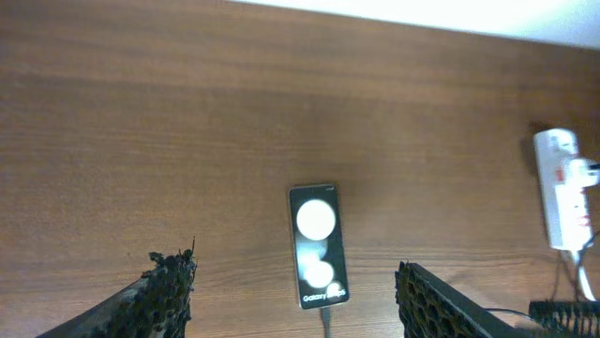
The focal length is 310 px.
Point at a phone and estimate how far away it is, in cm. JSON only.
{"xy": [323, 291], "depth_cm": 41.8}
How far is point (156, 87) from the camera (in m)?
0.42
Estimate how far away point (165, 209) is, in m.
0.40
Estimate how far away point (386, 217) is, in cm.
46.3
